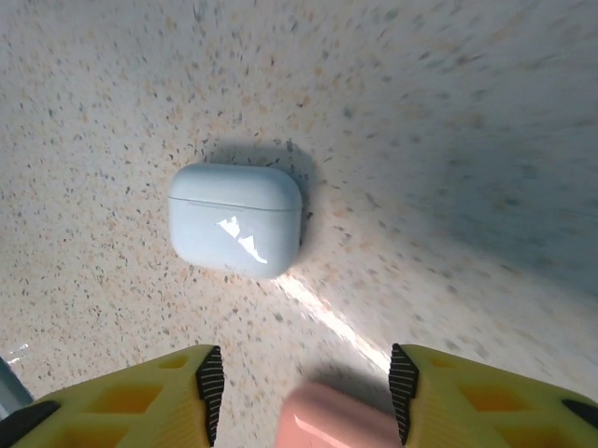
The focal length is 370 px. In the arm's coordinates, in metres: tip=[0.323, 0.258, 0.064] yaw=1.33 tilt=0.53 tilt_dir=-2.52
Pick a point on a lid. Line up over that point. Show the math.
Lid: at (252, 187)
Where the gripper would land: (363, 299)
Offset right in the picture ≈ -0.037 m
Offset up in the picture ≈ 0.045 m
Picture right, in the arm's axes = (cos(yaw), sin(yaw)) = (cos(1.33), sin(1.33)) = (0.238, 0.971)
Picture up, in the arm's axes = (-sin(yaw), cos(yaw)) = (-0.971, 0.238)
Move = offset right · picture right + offset up · picture up = -0.037 · (0.238, 0.971) + 0.045 · (-0.971, 0.238) = (-0.053, -0.025) m
Target = tip + move = (0.323, 0.258) + (-0.053, -0.025) = (0.270, 0.233) m
Distance to move = √((-0.053)² + (-0.025)²) = 0.059 m
Already lined up (within 0.02 m)? 0.059 ≥ 0.02, so no
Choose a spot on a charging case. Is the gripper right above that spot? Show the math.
Charging case: at (235, 215)
Where the gripper would land: (363, 299)
Offset right in the picture ≈ -0.044 m
Offset up in the picture ≈ 0.035 m
Picture right, in the arm's axes = (cos(yaw), sin(yaw)) = (cos(1.33), sin(1.33)) = (0.238, 0.971)
Picture up, in the arm's axes = (-sin(yaw), cos(yaw)) = (-0.971, 0.238)
Move = offset right · picture right + offset up · picture up = -0.044 · (0.238, 0.971) + 0.035 · (-0.971, 0.238) = (-0.044, -0.034) m
Target = tip + move = (0.323, 0.258) + (-0.044, -0.034) = (0.279, 0.224) m
Distance to move = √((-0.044)² + (-0.034)²) = 0.056 m
Lined up (within 0.02 m)? 0.056 ≥ 0.02, so no
